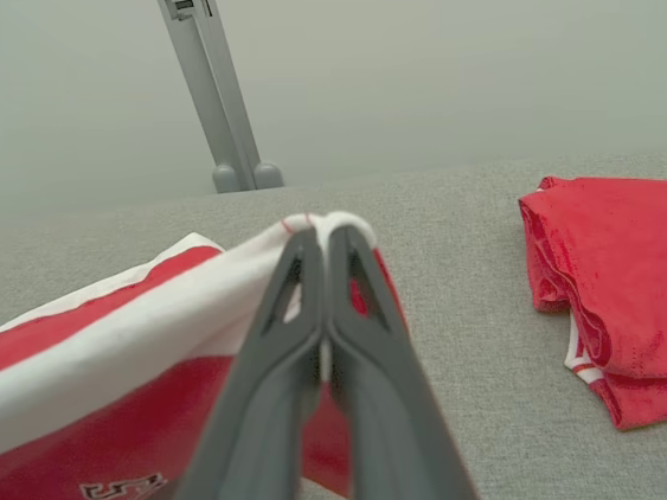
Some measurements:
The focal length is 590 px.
The depth of the surface at <196, 24> is 76cm.
The depth of the surface at <421, 23> is 73cm.
The depth of the surface at <538, 102> is 79cm.
The depth of the surface at <610, 447> is 30cm.
The depth of the surface at <160, 193> is 95cm.
